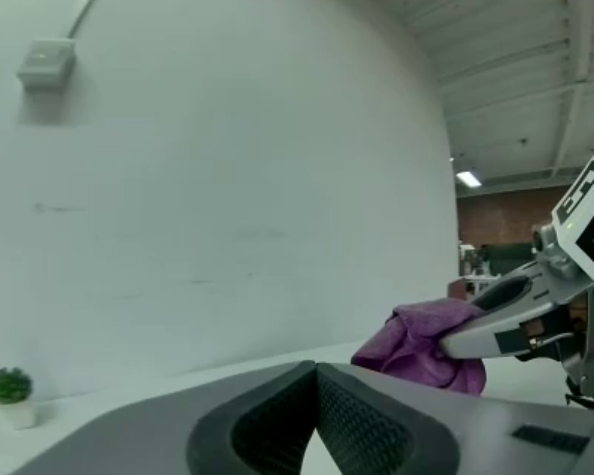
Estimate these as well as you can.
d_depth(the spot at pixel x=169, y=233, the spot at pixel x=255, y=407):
12.7 inches
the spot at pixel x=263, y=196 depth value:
19.9 inches
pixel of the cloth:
x=418, y=339
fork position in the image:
not found
